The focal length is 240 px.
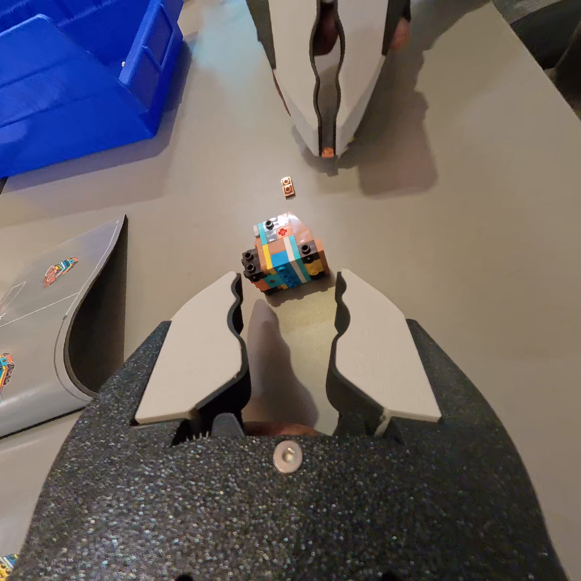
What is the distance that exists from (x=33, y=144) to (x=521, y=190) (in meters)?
0.46

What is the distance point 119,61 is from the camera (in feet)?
1.16

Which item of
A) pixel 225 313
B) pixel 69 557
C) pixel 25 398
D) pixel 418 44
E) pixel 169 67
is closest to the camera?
pixel 69 557

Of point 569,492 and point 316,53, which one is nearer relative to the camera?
point 569,492

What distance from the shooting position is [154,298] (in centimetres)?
19.1

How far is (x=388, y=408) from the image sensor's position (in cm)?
6.2

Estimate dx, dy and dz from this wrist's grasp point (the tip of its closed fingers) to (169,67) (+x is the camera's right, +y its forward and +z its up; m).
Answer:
(-0.143, 0.144, 0.255)

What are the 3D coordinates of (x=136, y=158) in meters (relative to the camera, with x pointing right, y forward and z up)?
(-0.167, 0.264, 0.144)

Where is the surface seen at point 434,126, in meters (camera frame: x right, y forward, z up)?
(0.105, 0.177, 0.120)

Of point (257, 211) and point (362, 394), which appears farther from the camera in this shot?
point (257, 211)

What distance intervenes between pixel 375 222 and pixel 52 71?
29.3cm

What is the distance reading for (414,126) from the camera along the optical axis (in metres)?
0.18

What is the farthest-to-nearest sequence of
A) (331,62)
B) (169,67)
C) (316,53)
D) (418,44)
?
1. (169,67)
2. (331,62)
3. (418,44)
4. (316,53)

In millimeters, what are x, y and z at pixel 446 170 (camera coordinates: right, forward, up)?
(104, 163, 80)

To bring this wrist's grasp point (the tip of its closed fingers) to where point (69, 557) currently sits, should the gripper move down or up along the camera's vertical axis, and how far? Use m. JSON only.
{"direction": "down", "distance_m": 0.051}

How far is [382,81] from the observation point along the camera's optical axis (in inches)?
8.13

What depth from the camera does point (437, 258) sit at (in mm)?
145

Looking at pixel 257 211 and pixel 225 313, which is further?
pixel 257 211

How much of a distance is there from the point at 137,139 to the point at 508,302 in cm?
36.3

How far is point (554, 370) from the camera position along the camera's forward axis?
0.372 feet

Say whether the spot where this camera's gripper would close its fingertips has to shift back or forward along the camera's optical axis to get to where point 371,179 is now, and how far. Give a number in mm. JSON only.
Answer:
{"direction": "forward", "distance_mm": 32}

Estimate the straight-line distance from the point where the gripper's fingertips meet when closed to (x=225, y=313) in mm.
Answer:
58

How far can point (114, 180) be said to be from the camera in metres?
0.26

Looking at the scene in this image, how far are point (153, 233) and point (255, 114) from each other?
15.0 centimetres

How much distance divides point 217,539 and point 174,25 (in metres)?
0.44

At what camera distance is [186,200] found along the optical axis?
22.0 cm

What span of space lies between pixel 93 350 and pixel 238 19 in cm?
41.8
